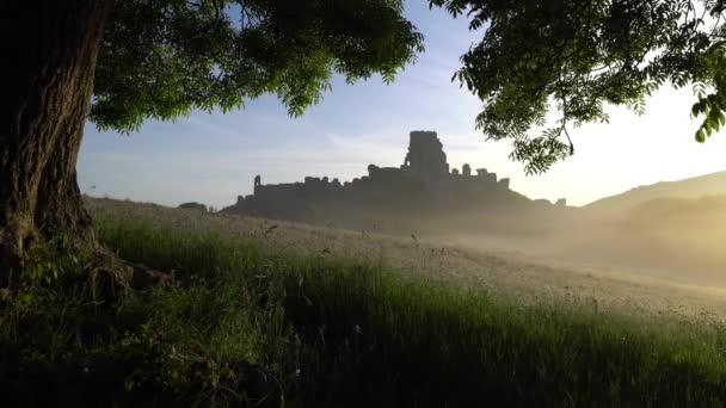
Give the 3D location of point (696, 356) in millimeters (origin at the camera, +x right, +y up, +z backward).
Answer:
(4031, -1839, -6164)

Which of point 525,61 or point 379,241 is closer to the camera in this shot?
point 525,61

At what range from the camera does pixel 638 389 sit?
16.4ft

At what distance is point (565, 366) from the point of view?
17.1 ft

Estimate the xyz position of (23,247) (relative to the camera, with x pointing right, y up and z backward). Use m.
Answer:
(-3.62, -0.46, -5.43)

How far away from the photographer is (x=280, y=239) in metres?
12.6

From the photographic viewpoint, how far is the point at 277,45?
34.6 ft

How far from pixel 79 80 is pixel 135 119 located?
6462 mm

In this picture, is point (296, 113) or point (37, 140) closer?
point (37, 140)

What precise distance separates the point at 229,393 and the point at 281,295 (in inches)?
99.8

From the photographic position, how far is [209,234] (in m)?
10.2

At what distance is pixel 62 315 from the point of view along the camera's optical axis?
4695mm

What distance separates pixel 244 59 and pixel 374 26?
3116 mm

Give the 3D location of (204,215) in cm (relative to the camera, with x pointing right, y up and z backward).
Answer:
(-574, -41, -1850)

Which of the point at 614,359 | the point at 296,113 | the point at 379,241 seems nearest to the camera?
the point at 614,359

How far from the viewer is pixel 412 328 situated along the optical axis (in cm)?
595

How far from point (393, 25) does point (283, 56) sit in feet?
7.93

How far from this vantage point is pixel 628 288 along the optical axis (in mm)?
20375

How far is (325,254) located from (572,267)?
992 inches

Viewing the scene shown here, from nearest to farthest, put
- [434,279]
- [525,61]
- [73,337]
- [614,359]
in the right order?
1. [73,337]
2. [614,359]
3. [525,61]
4. [434,279]

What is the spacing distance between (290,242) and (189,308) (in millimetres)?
6182

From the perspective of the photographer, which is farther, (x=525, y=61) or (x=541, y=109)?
(x=541, y=109)

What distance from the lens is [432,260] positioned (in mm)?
15883
